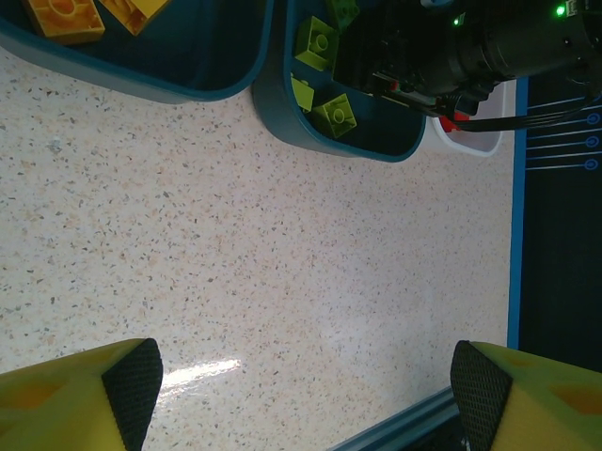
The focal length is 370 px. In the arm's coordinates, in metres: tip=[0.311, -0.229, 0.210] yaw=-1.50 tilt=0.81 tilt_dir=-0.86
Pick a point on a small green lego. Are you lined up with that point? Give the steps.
Small green lego: at (333, 116)
Where the gripper would land if lowered straight down: (118, 270)
Offset right in the image ≈ 0.171 m
Offset up in the image ≈ 0.126 m
Image right, in the arm's axes = (cos(yaw), sin(yaw)) = (cos(-1.50), sin(-1.50)) = (0.071, -0.997)
Image up, in the arm's axes = (-sin(yaw), cos(yaw)) = (0.997, 0.071)
Move = offset right × image right + offset up × image up = 0.171 × (0.071, -0.997) + 0.126 × (0.997, 0.071) = (0.138, -0.162) m
Goal = tip + move = (0.311, -0.229) + (0.138, -0.162) = (0.449, -0.391) m
Distance to move = √(0.138² + (-0.162)²) = 0.213 m
Lined up (within 0.02 m)? 0.213 ≥ 0.02, so no
